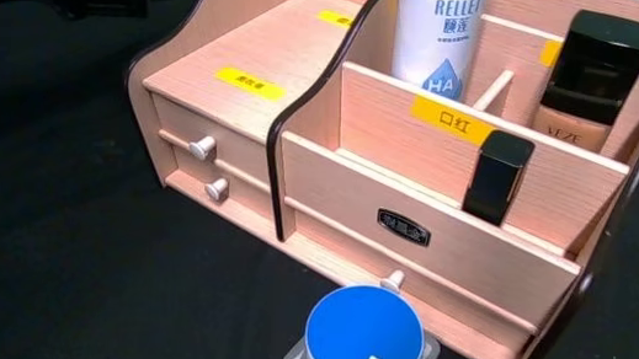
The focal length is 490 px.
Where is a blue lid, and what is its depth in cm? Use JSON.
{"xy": [363, 331], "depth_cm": 22.0}
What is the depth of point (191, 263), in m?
0.309
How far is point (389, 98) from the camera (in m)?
0.269
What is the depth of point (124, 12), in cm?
31.9
